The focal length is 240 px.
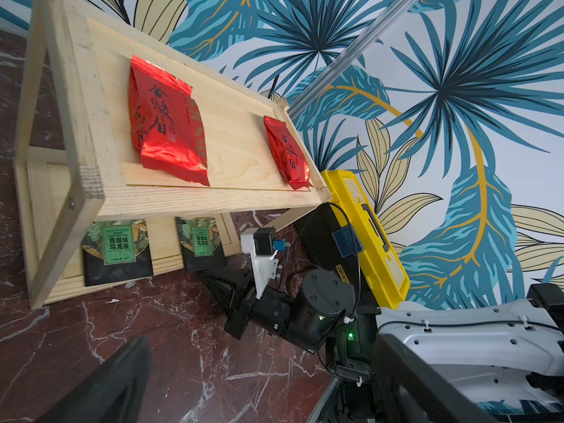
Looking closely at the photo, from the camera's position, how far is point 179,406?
29.6 cm

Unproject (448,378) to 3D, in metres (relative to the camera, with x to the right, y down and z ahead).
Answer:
(0.249, 0.236, 0.381)

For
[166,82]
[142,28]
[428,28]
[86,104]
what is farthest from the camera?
[428,28]

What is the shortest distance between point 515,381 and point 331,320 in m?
0.254

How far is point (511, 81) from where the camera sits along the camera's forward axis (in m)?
0.606

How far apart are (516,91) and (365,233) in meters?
0.468

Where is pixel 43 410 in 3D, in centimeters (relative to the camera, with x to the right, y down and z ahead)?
(-23.1, 18.0, 20.9)

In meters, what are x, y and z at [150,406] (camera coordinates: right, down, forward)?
(-0.160, 0.221, 0.273)

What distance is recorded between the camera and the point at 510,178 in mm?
617

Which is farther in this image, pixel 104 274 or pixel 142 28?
pixel 142 28

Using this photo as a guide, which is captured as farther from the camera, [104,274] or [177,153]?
[104,274]

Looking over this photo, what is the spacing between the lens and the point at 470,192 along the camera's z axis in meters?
0.658

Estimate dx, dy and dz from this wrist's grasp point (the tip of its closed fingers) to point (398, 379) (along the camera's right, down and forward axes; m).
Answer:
(0.047, 0.003, -0.011)

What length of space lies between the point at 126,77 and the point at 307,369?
21.59 inches

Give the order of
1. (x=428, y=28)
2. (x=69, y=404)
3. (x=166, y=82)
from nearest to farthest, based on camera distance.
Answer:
(x=69, y=404)
(x=166, y=82)
(x=428, y=28)

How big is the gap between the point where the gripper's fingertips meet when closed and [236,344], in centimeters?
35.0

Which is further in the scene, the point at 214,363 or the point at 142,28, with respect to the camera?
the point at 142,28

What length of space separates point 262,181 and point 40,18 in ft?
0.713

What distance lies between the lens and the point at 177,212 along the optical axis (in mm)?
170

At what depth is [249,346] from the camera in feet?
1.362

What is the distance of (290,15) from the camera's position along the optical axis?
0.582m

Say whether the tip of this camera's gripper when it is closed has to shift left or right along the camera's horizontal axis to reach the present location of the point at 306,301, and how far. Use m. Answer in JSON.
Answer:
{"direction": "right", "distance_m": 0.036}

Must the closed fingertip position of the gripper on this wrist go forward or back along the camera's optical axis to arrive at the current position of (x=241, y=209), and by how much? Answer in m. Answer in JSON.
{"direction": "forward", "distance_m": 0.132}

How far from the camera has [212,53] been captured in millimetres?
559

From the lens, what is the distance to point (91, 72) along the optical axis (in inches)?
5.96

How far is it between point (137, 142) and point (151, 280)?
24.5 centimetres

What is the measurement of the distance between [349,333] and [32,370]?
0.362 meters
